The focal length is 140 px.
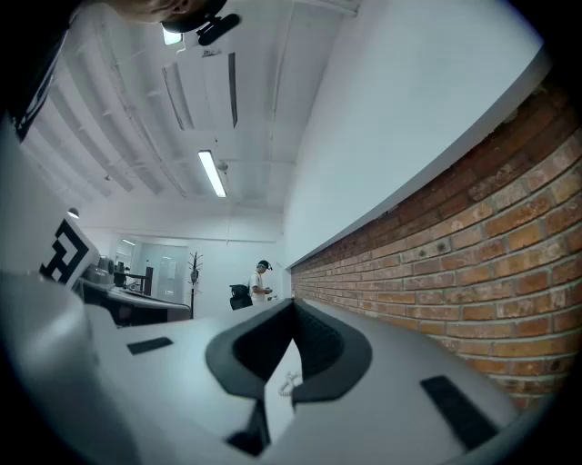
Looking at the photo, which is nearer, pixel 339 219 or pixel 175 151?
pixel 339 219

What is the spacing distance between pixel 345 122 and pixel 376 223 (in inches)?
28.29

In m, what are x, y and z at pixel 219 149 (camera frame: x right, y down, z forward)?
(-1.370, -1.540, 2.159)

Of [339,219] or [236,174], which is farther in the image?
[236,174]

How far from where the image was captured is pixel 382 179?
0.496 m

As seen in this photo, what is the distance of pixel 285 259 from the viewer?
3.046 metres

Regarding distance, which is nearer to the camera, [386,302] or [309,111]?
[386,302]

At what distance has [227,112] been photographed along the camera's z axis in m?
1.218

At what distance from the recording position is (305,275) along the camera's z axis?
2071 mm

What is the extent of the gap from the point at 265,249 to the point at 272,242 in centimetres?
25.5

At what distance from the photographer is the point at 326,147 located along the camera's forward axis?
1.087 m

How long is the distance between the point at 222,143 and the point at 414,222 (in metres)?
2.840

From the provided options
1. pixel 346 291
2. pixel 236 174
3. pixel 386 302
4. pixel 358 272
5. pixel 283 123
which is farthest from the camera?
pixel 236 174

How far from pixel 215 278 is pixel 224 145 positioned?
2882 mm

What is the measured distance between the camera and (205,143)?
6.734 ft

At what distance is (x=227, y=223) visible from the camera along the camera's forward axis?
3.495 metres

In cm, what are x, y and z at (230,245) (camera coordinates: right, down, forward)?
(-159.9, 35.3, 332.2)

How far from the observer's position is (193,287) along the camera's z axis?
2.751 m

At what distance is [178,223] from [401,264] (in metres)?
4.582

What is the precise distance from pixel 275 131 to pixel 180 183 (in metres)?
2.975

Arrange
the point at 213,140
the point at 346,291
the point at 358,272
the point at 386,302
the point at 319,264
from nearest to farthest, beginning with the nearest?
the point at 386,302 < the point at 358,272 < the point at 346,291 < the point at 319,264 < the point at 213,140

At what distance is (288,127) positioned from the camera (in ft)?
5.978

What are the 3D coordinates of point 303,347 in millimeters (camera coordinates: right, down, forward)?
(8, 87, 85)
